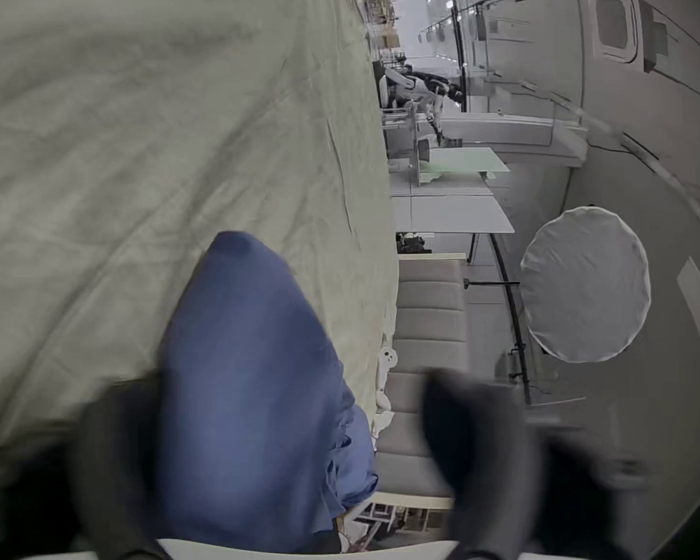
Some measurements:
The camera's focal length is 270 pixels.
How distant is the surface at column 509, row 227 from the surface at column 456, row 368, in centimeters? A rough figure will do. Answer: 244 centimeters
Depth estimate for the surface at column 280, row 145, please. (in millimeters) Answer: 247 millimeters
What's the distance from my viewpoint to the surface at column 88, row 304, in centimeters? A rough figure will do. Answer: 8 centimeters
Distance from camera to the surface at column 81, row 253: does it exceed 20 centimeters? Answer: no
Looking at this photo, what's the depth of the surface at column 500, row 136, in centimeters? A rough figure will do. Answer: 502 centimeters
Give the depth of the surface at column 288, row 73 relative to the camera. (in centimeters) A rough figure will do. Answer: 25 centimeters
